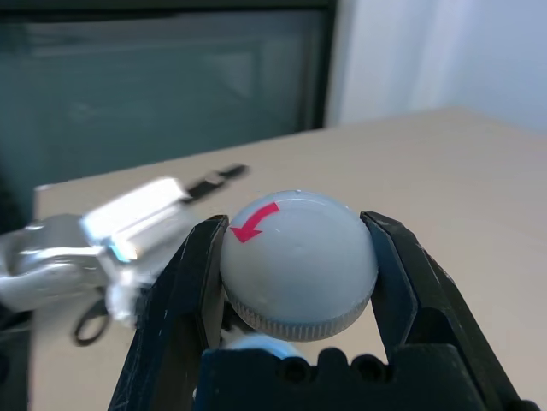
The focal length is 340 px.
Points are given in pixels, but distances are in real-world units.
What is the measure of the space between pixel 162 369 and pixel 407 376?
47mm

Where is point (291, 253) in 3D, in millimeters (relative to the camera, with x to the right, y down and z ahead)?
(7, 15, 103)

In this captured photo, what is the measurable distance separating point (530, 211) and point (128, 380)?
2.650 ft

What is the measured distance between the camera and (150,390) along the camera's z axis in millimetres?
63

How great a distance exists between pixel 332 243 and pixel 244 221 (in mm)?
31

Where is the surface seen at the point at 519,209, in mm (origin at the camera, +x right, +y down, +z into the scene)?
(503, 10, 663)

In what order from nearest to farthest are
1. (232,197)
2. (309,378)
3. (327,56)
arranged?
(309,378)
(232,197)
(327,56)

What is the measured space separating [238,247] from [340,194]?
0.612 meters

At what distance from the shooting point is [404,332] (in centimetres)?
8.4

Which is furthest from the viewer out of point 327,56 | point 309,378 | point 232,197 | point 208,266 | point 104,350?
point 327,56

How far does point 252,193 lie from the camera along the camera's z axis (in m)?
0.693

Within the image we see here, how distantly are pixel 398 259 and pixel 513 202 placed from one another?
0.754 metres

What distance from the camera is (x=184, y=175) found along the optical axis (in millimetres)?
753

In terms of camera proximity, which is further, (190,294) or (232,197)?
(232,197)

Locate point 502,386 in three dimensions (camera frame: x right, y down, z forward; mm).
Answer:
(45, 35, 63)

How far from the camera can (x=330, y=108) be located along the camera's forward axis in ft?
6.305

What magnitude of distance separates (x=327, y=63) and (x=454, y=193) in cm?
130.3

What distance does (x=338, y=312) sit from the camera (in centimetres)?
9.6

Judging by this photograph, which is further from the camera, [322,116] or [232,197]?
[322,116]

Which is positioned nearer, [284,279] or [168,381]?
[168,381]

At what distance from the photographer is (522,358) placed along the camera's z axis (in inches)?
15.55

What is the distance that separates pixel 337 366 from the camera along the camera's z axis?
0.061 meters

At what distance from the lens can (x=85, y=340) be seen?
39.8 cm
